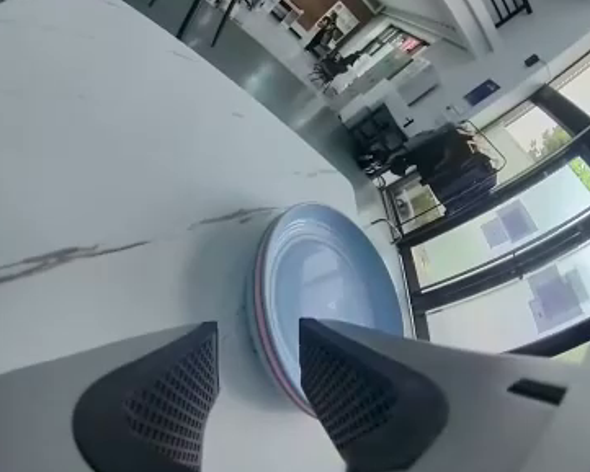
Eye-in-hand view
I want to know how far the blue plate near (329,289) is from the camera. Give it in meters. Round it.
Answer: Relative to the camera, the blue plate near (329,289) sits at a depth of 0.34 m.
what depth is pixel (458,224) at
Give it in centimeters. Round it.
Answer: The distance between the lens and pixel (458,224) is 263 cm.
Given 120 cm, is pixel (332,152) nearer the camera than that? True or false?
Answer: false
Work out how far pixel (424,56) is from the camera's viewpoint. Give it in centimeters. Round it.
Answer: Along the camera's viewing axis, pixel (424,56) is 363 cm out.
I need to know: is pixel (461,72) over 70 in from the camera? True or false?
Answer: true
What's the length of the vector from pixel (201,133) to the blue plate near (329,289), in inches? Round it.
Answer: Pixel (201,133) and the blue plate near (329,289) are 11 in apart.
